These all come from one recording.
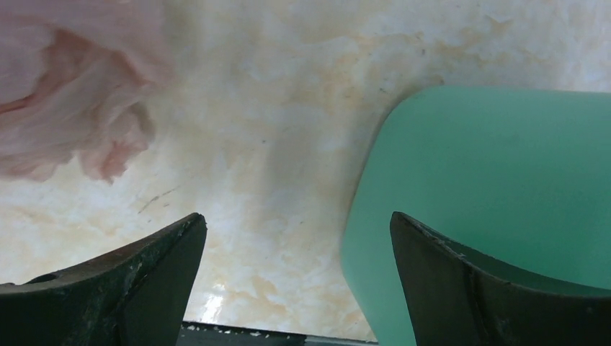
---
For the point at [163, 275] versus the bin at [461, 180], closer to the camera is the point at [163, 275].
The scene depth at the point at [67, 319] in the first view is 62mm.
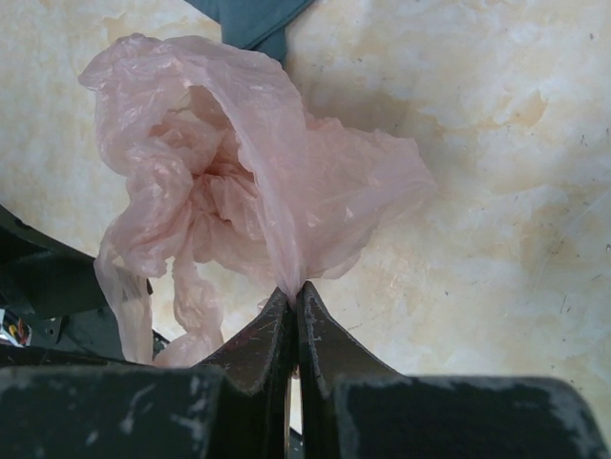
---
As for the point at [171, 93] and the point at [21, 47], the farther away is the point at [21, 47].
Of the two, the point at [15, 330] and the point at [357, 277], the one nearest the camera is the point at [357, 277].
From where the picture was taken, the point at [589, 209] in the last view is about 230mm away.
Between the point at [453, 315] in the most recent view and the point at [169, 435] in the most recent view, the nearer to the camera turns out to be the point at [169, 435] in the most recent view.
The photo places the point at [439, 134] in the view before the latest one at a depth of 180mm.
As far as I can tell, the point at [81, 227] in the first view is 199mm from the camera.
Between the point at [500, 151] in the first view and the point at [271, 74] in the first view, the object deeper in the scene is the point at [271, 74] in the first view.
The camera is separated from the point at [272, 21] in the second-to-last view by 190mm.
